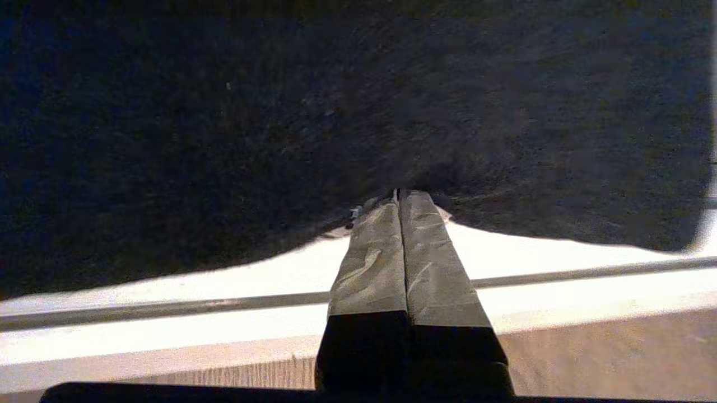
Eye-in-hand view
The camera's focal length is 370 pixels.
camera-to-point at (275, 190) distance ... 158 mm
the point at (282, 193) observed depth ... 158 mm
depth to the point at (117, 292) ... 165 mm
